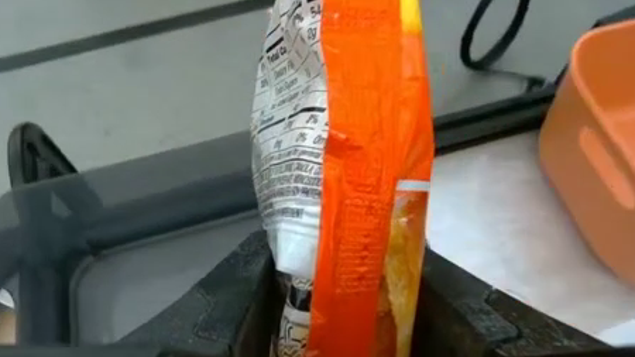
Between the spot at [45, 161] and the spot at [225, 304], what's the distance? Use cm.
26.7
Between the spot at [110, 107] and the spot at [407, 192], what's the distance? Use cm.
144.3
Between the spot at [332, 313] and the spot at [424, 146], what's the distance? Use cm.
3.0
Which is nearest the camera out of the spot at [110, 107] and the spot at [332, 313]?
spot at [332, 313]
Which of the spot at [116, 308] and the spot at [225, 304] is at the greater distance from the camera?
spot at [116, 308]
